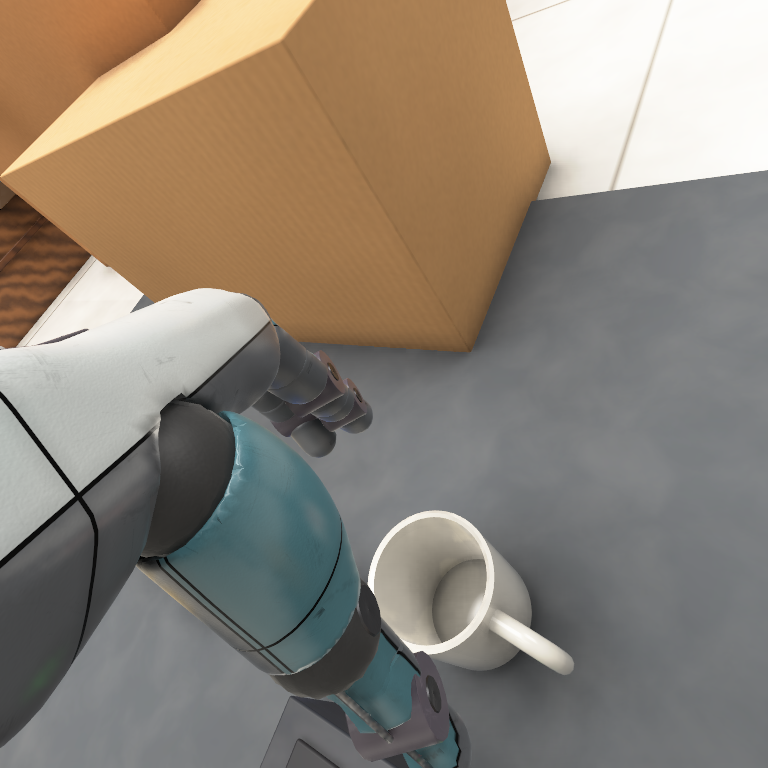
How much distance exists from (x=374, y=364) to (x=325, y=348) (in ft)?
0.272

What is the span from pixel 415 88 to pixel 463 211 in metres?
0.107

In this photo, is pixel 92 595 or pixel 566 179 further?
pixel 566 179

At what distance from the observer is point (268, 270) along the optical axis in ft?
1.603

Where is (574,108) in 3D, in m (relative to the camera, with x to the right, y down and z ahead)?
(0.236, -0.342, 0.617)

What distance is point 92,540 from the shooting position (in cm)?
7.0

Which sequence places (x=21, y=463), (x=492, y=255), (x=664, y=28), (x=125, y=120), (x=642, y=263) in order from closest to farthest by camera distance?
(x=21, y=463) < (x=125, y=120) < (x=642, y=263) < (x=492, y=255) < (x=664, y=28)

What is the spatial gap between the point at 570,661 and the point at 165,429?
0.823 ft

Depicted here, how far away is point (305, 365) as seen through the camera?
0.604 ft

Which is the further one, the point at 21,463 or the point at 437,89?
the point at 437,89

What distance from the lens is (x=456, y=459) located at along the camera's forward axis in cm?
41.3

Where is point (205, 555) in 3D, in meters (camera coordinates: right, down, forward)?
(-0.033, 0.031, 0.091)

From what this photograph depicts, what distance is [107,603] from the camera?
7.8 centimetres

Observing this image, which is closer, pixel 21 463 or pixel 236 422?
pixel 21 463

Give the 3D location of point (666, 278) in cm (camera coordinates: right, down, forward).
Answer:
(23.3, -8.7, 41.0)

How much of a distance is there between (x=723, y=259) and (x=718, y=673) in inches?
11.77

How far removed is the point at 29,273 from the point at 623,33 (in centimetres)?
127.5

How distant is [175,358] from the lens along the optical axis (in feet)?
0.331

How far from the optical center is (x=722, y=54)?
54.0 cm

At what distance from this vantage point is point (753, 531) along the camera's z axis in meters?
0.290

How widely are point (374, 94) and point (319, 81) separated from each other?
52 mm

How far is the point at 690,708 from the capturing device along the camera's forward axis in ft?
0.858

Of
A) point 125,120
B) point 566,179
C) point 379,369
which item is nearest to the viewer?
point 125,120
